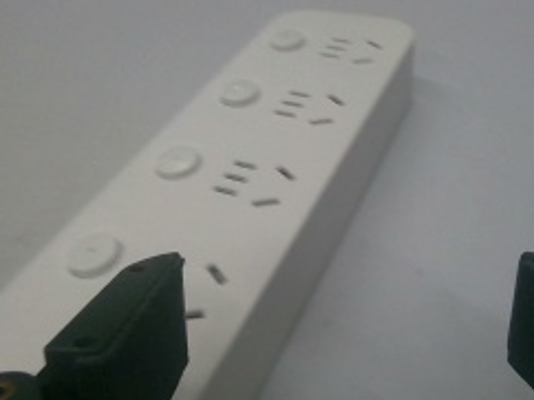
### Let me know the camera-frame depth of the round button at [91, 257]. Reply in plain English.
Measured from the camera, the round button at [91, 257] is 13.0 centimeters away.

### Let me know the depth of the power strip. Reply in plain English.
Measured from the camera, the power strip is 14.5 centimeters away.

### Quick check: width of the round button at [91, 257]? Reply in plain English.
The width of the round button at [91, 257] is 1.4 centimeters.

